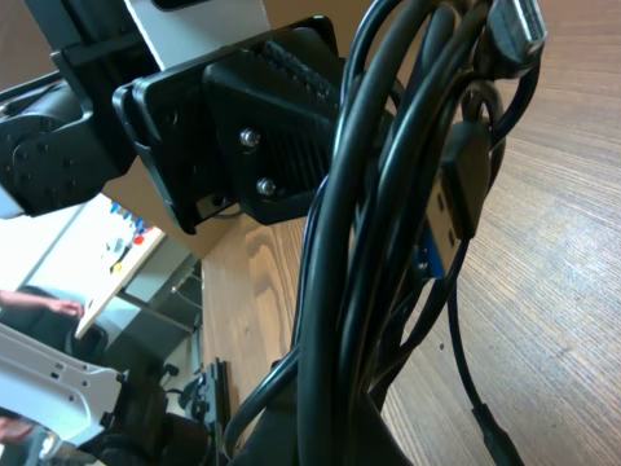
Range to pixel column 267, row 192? It's about 157 millimeters away.
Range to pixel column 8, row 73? It's about 808 millimeters away.
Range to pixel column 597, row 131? It's about 371 millimeters away.
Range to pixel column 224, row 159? It's about 159 millimeters away.
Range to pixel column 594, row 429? It's about 254 millimeters away.
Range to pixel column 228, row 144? It's about 151 millimeters away.
